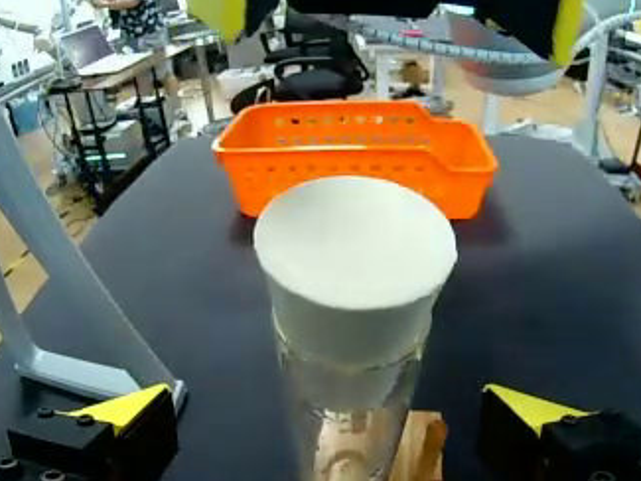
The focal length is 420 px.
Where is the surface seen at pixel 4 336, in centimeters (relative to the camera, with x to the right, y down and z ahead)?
(-24.9, 7.6, 25.5)

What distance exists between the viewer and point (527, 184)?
1.627ft

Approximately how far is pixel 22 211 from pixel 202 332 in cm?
18.7

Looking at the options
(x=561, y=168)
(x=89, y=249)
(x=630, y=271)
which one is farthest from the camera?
(x=561, y=168)

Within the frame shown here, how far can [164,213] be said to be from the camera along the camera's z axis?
485 mm

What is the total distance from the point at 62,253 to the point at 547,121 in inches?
132.51

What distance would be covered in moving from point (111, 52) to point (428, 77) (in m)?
2.667

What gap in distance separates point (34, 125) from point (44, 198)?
4.998 metres

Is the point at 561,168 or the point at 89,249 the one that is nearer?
the point at 89,249

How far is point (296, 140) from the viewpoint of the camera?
1.766 ft

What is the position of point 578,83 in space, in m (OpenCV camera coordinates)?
(2.926, -1.778, 3.854)

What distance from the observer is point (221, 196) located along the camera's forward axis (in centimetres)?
51.1

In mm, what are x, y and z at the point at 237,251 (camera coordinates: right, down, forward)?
(-83, 11, 414)

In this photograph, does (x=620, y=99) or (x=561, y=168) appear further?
(x=620, y=99)

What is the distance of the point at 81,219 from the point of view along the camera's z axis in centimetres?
203.8

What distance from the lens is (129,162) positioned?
2.327m

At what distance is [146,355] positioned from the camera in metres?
0.244

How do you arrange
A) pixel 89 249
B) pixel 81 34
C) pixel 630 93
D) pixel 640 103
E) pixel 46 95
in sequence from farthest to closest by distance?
pixel 630 93 > pixel 640 103 > pixel 81 34 > pixel 46 95 > pixel 89 249

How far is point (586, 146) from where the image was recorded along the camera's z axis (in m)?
2.013

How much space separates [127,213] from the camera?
490mm

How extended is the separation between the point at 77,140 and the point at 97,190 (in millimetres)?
388

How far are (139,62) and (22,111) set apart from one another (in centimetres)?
316.8

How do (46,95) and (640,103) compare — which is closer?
(46,95)
